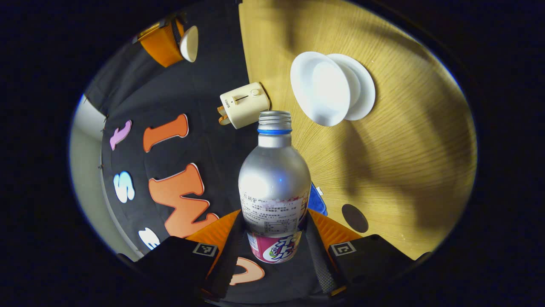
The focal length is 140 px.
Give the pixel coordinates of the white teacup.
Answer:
(321, 87)

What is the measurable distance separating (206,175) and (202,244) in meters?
0.416

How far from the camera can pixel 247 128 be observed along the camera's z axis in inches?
20.80

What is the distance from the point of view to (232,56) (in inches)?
19.19

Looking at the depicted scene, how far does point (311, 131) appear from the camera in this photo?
25.7cm

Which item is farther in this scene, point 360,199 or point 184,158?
point 184,158

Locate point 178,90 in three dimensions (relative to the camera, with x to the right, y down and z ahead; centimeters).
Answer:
(-45.5, -36.2, 47.0)

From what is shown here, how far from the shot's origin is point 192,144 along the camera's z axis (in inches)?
18.67

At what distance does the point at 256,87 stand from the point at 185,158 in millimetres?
384

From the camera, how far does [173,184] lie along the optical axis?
0.401 meters

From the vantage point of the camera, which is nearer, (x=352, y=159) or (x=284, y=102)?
(x=352, y=159)

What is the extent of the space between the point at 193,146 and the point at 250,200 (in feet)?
1.595

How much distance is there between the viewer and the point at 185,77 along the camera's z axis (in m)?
0.461

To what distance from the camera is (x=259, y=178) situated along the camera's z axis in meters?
0.088

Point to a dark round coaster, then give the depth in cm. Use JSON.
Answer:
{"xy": [354, 218], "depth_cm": 20.3}

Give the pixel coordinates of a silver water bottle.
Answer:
(273, 179)

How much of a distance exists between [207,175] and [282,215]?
0.421 metres

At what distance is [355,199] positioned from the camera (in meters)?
0.190

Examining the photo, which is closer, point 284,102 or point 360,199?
point 360,199

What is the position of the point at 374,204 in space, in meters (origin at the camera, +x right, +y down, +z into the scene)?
(0.149, 0.081, 0.145)
